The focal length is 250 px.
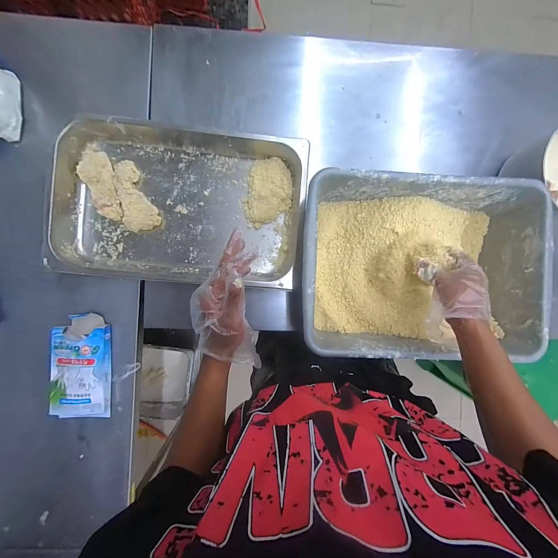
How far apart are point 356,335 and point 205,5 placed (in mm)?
1837

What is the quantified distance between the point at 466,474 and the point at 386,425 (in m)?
0.080

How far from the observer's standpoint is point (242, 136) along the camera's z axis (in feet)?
1.781

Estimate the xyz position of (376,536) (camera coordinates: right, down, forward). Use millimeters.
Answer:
(71, 186, 184)

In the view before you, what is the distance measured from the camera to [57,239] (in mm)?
525

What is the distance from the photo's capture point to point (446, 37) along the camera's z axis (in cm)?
142.1

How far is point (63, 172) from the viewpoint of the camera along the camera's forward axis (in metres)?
0.536

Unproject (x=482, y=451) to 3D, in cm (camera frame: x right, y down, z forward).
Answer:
(21.3, 18.0, 26.5)

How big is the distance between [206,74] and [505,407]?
0.839 metres

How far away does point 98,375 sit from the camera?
1.781 feet

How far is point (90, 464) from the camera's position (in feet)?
1.890

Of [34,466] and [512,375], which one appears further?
[34,466]

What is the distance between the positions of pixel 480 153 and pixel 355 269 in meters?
0.447

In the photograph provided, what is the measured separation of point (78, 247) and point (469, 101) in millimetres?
990

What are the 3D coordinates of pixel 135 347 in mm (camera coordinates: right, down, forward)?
(-331, 157, 585)

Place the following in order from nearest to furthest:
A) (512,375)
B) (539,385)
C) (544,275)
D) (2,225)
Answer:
(512,375)
(544,275)
(2,225)
(539,385)

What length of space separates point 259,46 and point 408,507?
2.799 feet

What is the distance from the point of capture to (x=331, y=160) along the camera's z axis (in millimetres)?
711

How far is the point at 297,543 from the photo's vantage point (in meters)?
0.301

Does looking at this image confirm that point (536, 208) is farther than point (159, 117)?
No

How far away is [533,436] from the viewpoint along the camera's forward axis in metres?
0.302

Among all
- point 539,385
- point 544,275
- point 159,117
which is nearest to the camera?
point 544,275

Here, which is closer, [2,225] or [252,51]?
[252,51]
